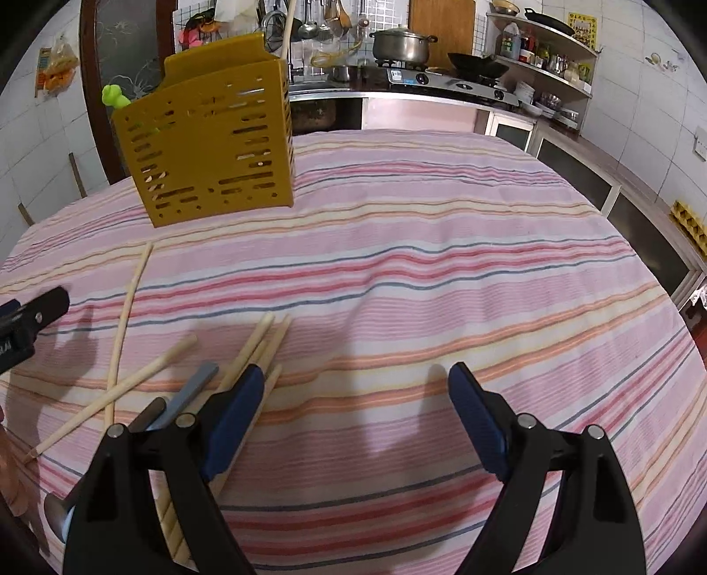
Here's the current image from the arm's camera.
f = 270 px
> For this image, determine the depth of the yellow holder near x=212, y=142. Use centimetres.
About 17.2 centimetres.
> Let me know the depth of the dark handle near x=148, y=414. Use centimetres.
I'd estimate 10.0 centimetres.
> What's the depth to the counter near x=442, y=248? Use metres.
I'd say 0.186 metres.
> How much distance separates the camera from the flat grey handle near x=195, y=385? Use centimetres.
Maybe 11.6 centimetres.
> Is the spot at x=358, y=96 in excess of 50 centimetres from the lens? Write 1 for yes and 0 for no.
1
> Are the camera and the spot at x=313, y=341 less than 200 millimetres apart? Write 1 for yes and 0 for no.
1
